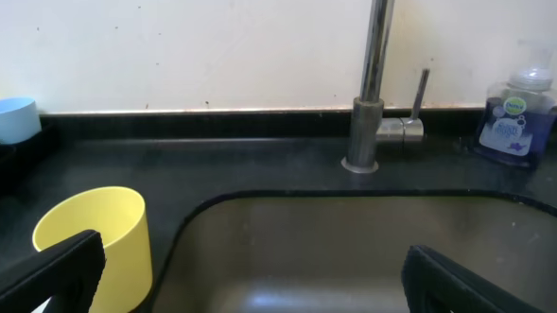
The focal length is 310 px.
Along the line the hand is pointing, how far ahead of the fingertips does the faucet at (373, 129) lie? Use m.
0.269

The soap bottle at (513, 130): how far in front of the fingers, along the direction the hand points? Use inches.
11.4

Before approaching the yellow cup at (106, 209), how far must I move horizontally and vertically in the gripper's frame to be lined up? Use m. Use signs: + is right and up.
-0.130, -0.099

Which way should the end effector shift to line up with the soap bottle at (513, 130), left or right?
right

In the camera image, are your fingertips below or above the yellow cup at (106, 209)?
Below

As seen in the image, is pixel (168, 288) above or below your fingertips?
Below

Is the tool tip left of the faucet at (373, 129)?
Yes

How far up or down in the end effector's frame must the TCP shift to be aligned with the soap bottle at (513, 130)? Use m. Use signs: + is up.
-0.090

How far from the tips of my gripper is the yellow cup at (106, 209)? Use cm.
21.4

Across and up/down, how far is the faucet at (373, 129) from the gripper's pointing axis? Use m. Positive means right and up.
0.139, -0.082

